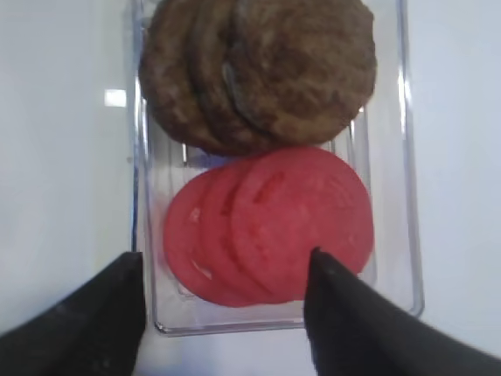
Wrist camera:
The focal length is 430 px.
TCP to the tomato slices along tool axis - 111 mm
the tomato slices left-right offset - Right 25 mm
